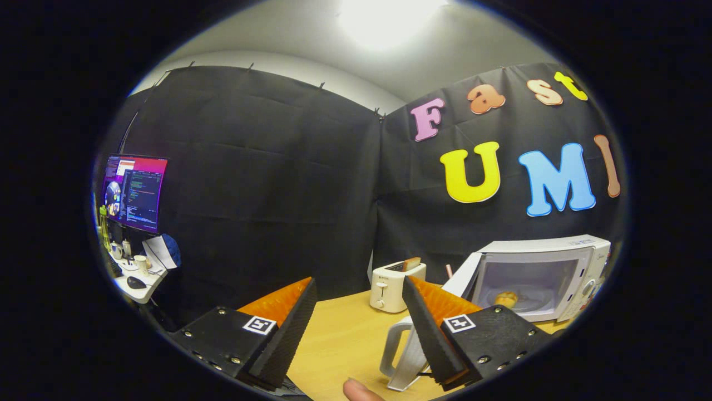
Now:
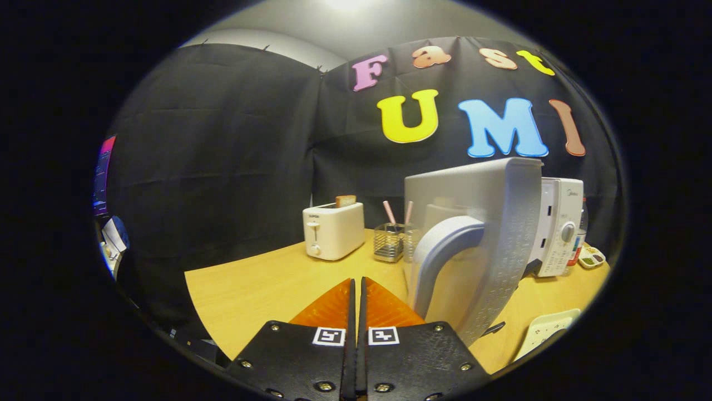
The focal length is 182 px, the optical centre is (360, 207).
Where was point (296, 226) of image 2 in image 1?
[357, 277]
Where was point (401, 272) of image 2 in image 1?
hidden
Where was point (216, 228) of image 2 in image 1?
[277, 269]
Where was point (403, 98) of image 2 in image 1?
[465, 152]
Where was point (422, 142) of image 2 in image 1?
[485, 202]
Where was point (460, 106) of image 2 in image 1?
[521, 159]
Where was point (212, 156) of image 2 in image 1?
[278, 203]
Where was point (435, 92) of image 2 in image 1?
[496, 145]
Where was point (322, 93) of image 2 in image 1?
[384, 140]
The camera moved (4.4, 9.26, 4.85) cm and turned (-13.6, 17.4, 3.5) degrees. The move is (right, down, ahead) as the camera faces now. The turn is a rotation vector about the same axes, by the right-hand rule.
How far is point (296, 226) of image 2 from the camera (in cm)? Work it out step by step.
Match in image 1: (357, 277)
Lens distortion: too large to triangulate
Depth ≈ 97.2 cm
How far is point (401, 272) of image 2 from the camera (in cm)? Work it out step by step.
Match in image 1: hidden, so can't triangulate
Depth ≈ 41.0 cm
